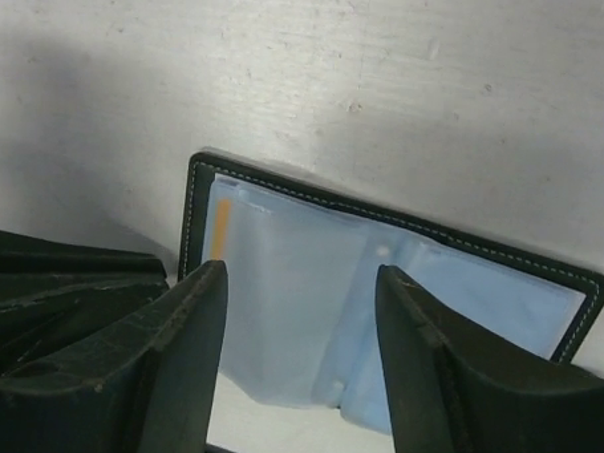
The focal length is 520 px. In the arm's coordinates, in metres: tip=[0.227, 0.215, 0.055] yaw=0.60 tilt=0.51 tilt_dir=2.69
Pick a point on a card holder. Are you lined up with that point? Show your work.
Card holder: at (303, 247)
Spot straight below the gripper: (337, 203)
Offset right in the picture ≈ -0.012 m
Offset up in the picture ≈ -0.017 m
Picture right, in the arm's axes = (cos(yaw), sin(yaw)) = (cos(0.60), sin(0.60)) = (0.825, 0.565)
Picture up, in the arm's axes = (-sin(yaw), cos(yaw)) = (-0.565, 0.825)
Move = offset right × picture right + offset up × picture up = -0.012 × (0.825, 0.565) + (-0.017) × (-0.565, 0.825) = (0.000, -0.021) m
New position = tip + move = (0.227, 0.215) + (0.000, -0.021) = (0.227, 0.194) m
Distance to move = √(0.000² + (-0.021)²) = 0.021 m
Lined up (within 0.02 m)? 0.021 ≥ 0.02, so no
